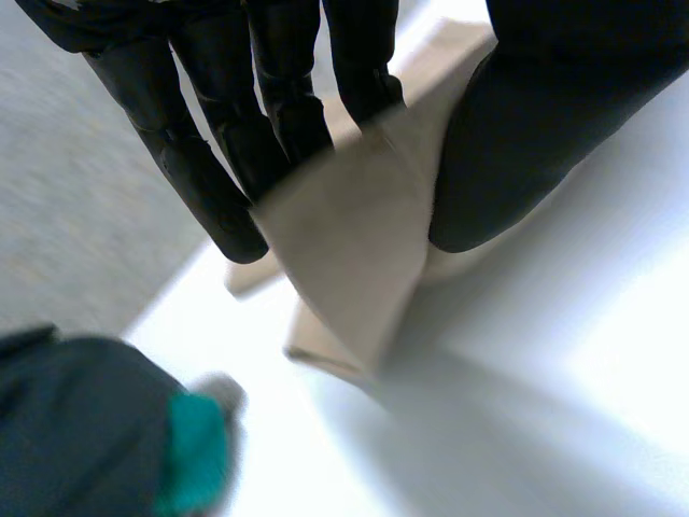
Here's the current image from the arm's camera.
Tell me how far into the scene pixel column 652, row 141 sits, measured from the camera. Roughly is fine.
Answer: 27 cm
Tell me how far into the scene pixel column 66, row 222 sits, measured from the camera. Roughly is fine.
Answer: 56 cm
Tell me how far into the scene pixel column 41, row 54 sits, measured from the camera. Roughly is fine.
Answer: 51 cm
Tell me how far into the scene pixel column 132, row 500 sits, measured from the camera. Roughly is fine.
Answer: 20 cm
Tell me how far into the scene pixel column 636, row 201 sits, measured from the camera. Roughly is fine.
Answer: 25 cm
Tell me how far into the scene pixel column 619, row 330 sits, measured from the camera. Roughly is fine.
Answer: 21 cm
